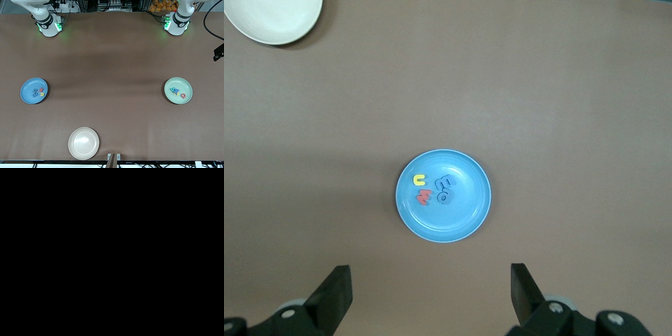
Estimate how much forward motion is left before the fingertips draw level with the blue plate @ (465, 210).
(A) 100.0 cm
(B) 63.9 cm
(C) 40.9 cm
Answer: (C) 40.9 cm
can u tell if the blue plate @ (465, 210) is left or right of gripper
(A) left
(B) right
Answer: (B) right
